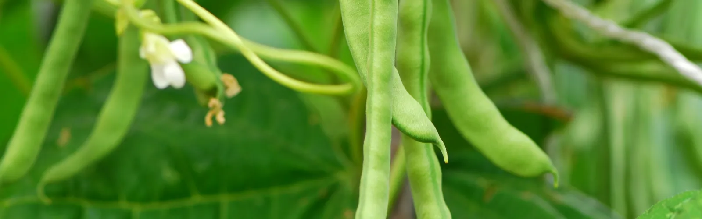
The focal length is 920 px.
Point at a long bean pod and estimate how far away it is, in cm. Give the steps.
Position in the image: (109, 112)
Edges: (42, 194), (137, 31)
Apparent size = sqrt((137 - 42)^2 + (194 - 31)^2) = 189 px
Actual size: about 7.1 cm
Distance = focal length * actual size / apparent size = 920 * 7.1 / 189 = 34.6 cm
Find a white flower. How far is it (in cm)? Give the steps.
Position in the image: (166, 60)
Edges: (149, 32), (181, 87)
Apparent size = sqrt((181 - 149)^2 + (87 - 32)^2) = 64 px
Actual size: about 2.2 cm
Distance = focal length * actual size / apparent size = 920 * 2.2 / 64 = 31.6 cm
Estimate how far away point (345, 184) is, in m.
0.42
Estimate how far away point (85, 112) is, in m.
0.41
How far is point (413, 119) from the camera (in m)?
0.26
